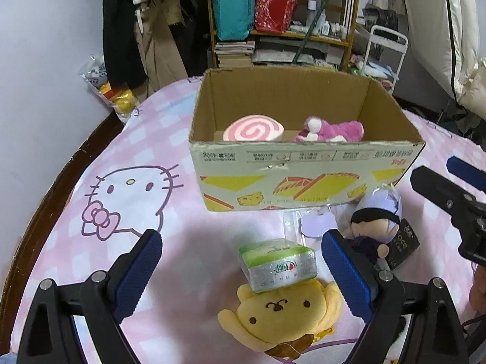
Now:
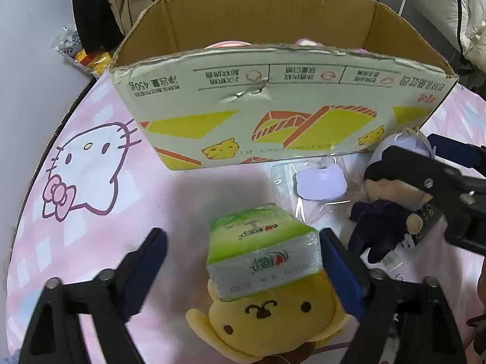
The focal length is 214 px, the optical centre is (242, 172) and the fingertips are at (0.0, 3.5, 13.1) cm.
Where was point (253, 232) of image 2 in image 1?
[275, 250]
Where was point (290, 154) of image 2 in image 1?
[297, 204]
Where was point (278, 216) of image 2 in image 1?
[290, 243]
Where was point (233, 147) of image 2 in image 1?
[259, 198]
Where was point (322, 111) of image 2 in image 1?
[320, 176]
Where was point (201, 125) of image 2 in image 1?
[240, 182]
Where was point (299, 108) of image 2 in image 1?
[306, 175]
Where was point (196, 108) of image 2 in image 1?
[241, 172]
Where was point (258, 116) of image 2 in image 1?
[279, 179]
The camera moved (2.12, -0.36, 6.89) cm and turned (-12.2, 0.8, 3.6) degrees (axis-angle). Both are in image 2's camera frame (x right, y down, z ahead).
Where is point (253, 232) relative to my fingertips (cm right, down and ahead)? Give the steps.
Same point in image 1: (275, 250)
Lens distortion: too large to triangulate
Depth ≈ 10.0 cm
Right of the camera = (x − centre x) × depth / focal length = (253 − 242) × 10.0 / 214 = 0.5 cm
Down from the camera = (y − centre y) × depth / focal length = (232 − 172) × 10.0 / 214 = 2.8 cm
Offset = (right, down, depth) − fingertips = (0.5, 2.8, 10.0) − (0.0, 3.5, 13.1) = (0.5, -0.7, -3.1) cm
Would the fingertips close on that exact spot? maybe
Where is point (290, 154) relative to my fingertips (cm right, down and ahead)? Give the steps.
Same point in image 1: (297, 204)
Lens distortion: small
Without the rotation = (297, 204) rotated by (12.2, -0.8, -3.6) degrees = (294, 155)
Disparity in x = 294 − 290 = 4 px, too small to triangulate
Depth ≈ 17.3 cm
Right of the camera = (x − centre x) × depth / focal length = (290 − 242) × 17.3 / 214 = 3.9 cm
Down from the camera = (y − centre y) × depth / focal length = (154 − 172) × 17.3 / 214 = -1.5 cm
Offset = (right, down, depth) − fingertips = (3.9, -1.5, 17.3) − (0.0, 3.5, 13.1) = (3.9, -5.0, 4.2) cm
Would the fingertips close on that exact spot? no
